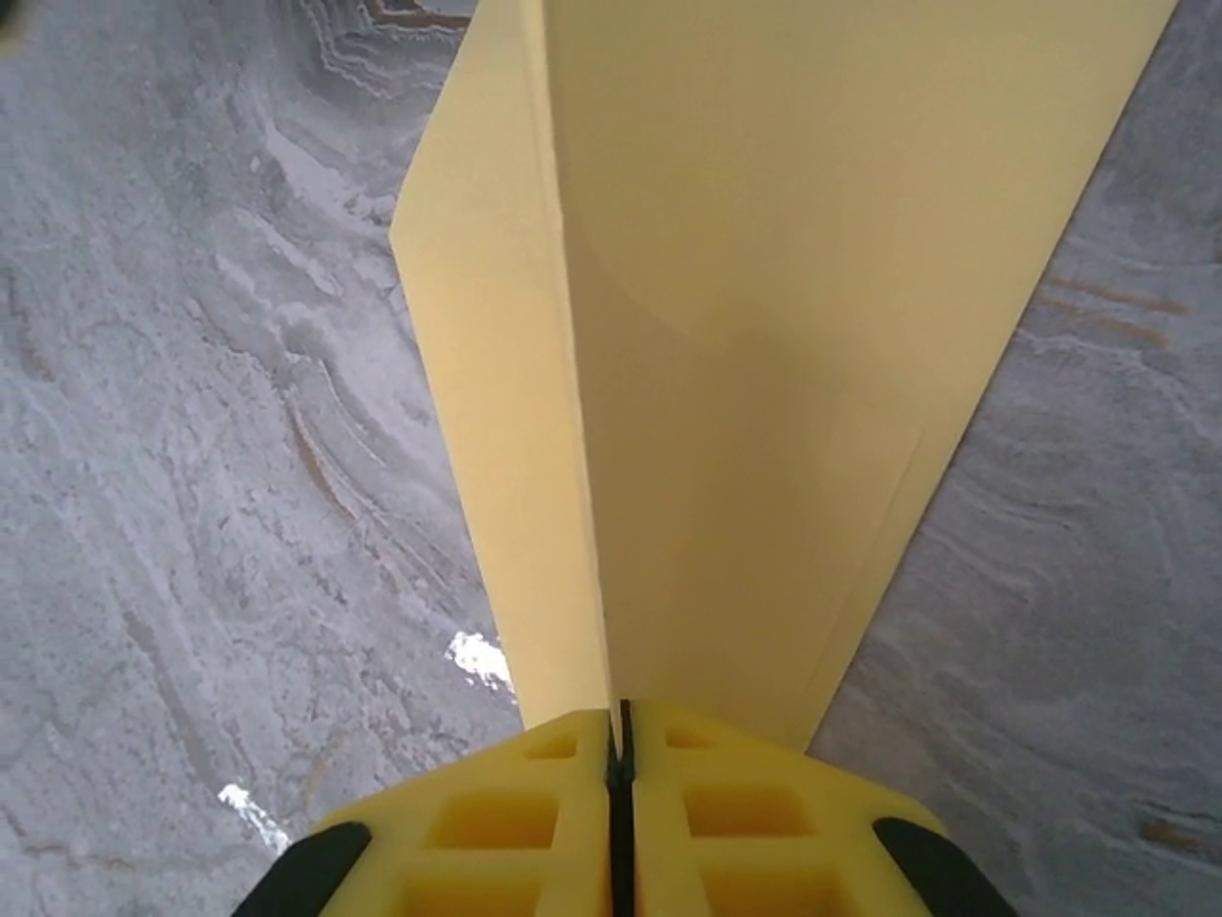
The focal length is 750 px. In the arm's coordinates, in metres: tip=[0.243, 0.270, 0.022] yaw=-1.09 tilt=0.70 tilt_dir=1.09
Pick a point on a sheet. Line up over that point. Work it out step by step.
Sheet: at (764, 287)
Spot straight below the gripper: (648, 726)
Error right in the picture: about 0.019 m
Error up in the picture: about 0.058 m
Picture right, in the arm's axes = (cos(yaw), sin(yaw)) = (cos(-1.09), sin(-1.09)) = (0.462, -0.887)
Picture up, in the arm's axes = (-sin(yaw), cos(yaw)) = (0.887, 0.462)
Move = error right * picture right + error up * picture up = 0.019 * (0.462, -0.887) + 0.058 * (0.887, 0.462) = (0.060, 0.010) m
Goal = tip + move = (0.243, 0.270) + (0.060, 0.010) = (0.303, 0.280) m
Length of the move = sqrt(0.060^2 + 0.010^2) = 0.061 m
Already lined up (within 0.02 m)? 0.061 >= 0.02, so no
